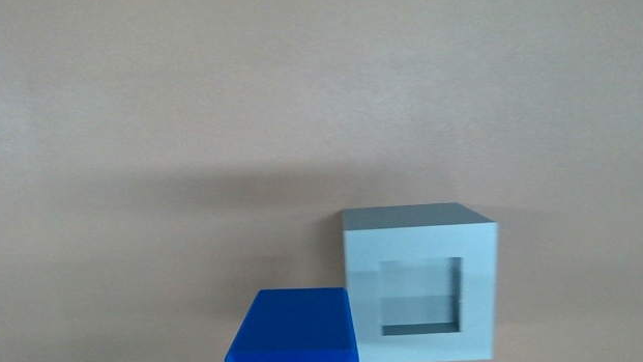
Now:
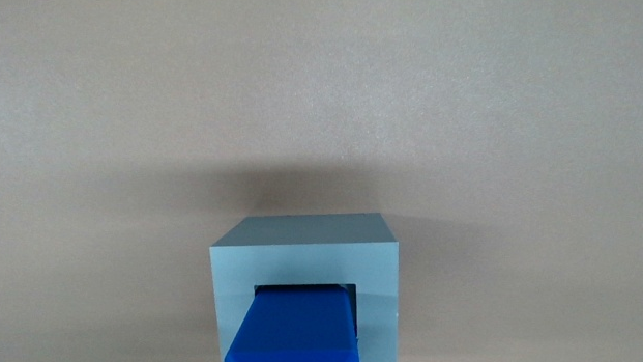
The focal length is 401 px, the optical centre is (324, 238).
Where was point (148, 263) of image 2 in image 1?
[255, 254]
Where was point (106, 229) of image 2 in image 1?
[220, 225]
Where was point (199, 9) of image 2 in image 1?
[307, 40]
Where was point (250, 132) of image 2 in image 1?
[347, 141]
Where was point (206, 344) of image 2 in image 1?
hidden
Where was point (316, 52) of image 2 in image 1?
[404, 74]
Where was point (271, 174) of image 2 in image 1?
[364, 176]
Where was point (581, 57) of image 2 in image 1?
[625, 75]
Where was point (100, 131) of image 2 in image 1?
[220, 141]
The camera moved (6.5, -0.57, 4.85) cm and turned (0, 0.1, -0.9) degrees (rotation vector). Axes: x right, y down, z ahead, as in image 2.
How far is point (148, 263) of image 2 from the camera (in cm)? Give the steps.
In image 1: (255, 254)
Lens distortion: small
Without the rotation = (255, 254) rotated by (0, -0.1, 0.9) degrees = (254, 253)
Parallax in x = 254 - 148 = 106 px
Pixels from centre = 254 - 324 = -70 px
Depth = (focal length * move right - pixels from centre * move ahead) / parallax = (401 * 6.5 - (-70) * 4.85) / 106 = (2606.5 - (-339.5)) / 106 = 2946 / 106 = 27.8 cm
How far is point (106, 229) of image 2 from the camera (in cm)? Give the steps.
In image 1: (220, 225)
Lens distortion: small
Without the rotation = (220, 225) rotated by (0, -0.1, 0.9) degrees = (219, 223)
Parallax in x = 219 - 106 = 113 px
Pixels from centre = 219 - 324 = -105 px
Depth = (focal length * move right - pixels from centre * move ahead) / parallax = (401 * 6.5 - (-105) * 4.85) / 113 = (2606.5 - (-509.25)) / 113 = 3115.75 / 113 = 27.6 cm
